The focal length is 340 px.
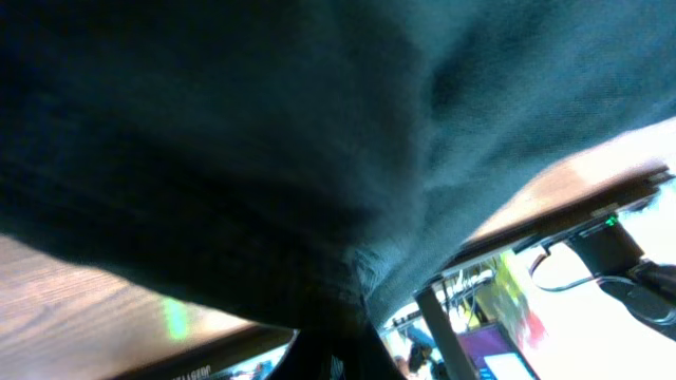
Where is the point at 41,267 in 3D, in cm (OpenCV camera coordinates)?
(-9.3, 2.4, 10.7)

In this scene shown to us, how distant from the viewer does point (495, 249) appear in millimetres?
392

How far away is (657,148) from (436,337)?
0.941 ft

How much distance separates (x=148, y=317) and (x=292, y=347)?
163 mm

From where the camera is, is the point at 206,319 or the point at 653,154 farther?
the point at 653,154

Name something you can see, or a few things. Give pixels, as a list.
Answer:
- black cloth (265,138)

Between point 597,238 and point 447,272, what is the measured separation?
7.77 inches

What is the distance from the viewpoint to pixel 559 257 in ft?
1.413

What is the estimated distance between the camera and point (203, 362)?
304mm

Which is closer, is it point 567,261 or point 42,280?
point 42,280

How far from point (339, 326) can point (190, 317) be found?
18.4 cm

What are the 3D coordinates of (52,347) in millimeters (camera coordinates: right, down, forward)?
(-147, 80, 174)

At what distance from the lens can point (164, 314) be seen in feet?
0.642

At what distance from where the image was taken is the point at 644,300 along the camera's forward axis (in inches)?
14.41

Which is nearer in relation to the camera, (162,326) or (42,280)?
(42,280)

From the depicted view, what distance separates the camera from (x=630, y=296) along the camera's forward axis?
37.6cm

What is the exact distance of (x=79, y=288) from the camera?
12.8 centimetres

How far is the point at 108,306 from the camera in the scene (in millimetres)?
155
